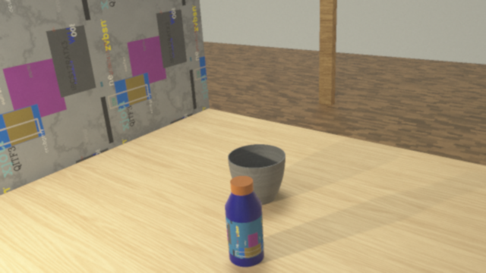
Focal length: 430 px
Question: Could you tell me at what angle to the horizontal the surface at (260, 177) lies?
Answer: 84°

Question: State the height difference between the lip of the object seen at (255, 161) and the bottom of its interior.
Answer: 8 cm

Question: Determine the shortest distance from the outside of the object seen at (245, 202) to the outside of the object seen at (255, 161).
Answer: 9 cm

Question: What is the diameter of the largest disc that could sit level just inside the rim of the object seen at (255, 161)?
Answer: 10 cm

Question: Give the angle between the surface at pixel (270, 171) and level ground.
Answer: 86°

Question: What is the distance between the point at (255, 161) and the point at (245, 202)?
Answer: 23 cm

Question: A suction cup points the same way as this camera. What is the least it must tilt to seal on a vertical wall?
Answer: 22°

